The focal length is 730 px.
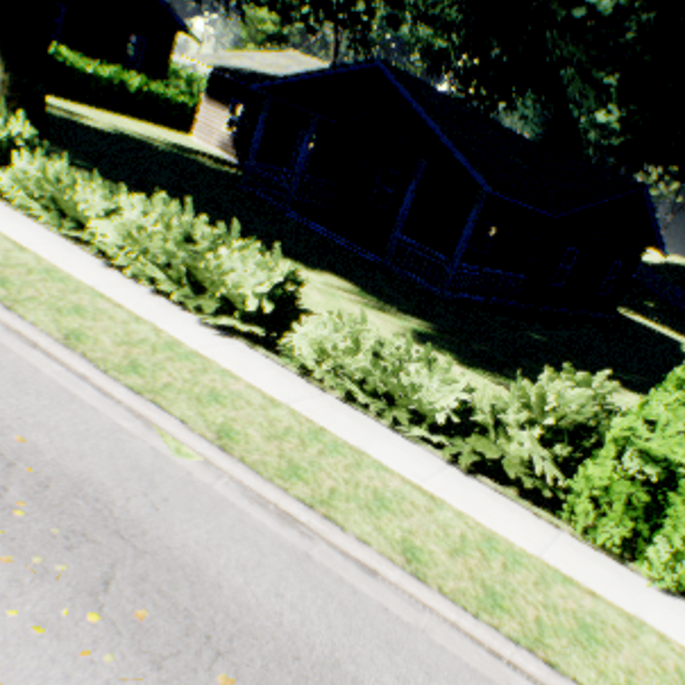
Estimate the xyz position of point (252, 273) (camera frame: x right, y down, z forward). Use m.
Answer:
(-1.42, -1.07, 12.31)

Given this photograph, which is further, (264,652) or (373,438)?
(373,438)

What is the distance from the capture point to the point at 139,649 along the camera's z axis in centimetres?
522

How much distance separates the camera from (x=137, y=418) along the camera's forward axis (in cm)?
858

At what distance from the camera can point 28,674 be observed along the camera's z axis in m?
4.73

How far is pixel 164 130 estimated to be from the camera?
37879mm

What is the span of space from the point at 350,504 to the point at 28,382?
12.7ft

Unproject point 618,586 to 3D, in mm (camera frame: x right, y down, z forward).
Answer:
(3380, 2996, 8355)

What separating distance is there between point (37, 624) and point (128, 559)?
3.48ft

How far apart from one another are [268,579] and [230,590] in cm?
44

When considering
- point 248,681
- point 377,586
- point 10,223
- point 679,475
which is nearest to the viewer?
point 248,681

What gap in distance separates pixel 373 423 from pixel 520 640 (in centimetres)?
452

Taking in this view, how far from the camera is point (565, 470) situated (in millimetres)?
10771

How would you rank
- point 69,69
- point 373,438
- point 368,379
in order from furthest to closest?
point 69,69, point 368,379, point 373,438

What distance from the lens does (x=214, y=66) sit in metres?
35.4

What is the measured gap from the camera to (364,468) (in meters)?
9.07

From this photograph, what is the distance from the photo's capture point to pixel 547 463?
9.88 meters

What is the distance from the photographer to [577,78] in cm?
3468

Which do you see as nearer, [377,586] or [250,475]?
[377,586]

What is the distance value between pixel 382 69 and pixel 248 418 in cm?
1724

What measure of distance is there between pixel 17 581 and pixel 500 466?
22.1ft

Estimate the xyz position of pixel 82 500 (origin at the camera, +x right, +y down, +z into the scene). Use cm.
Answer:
(-233, 147, 673)

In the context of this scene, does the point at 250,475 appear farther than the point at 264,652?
Yes
